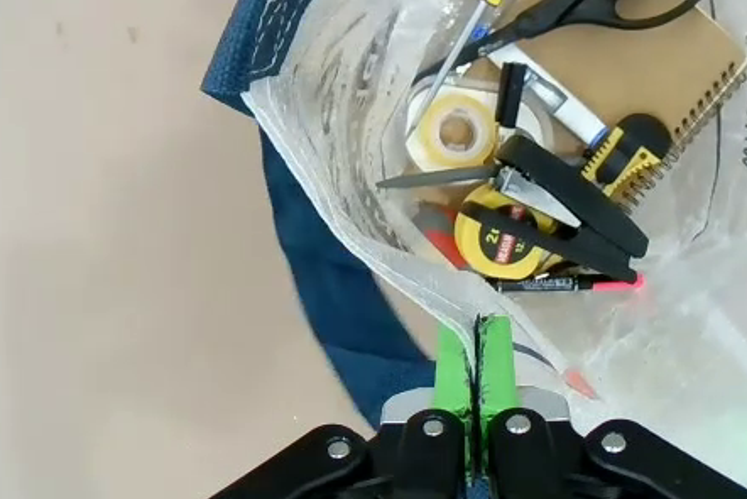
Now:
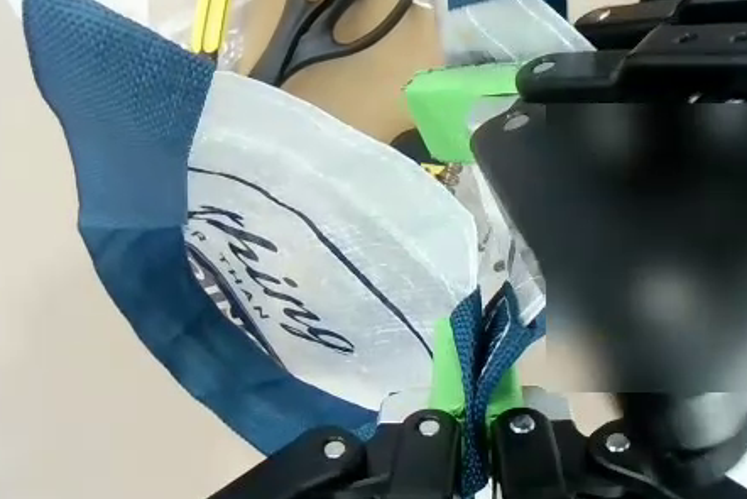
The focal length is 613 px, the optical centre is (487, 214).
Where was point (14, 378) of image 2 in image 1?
[186, 241]
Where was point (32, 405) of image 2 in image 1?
[200, 271]
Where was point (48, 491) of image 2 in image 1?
[190, 359]
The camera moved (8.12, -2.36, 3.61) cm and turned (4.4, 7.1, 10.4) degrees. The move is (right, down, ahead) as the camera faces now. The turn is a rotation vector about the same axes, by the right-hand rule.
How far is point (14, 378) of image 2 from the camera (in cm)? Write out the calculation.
Same point in image 1: (186, 241)
Lens distortion: too large to triangulate
Depth ≈ 32.1 cm
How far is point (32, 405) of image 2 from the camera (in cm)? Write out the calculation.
Same point in image 1: (200, 271)
Lens distortion: too large to triangulate
Depth ≈ 32.7 cm
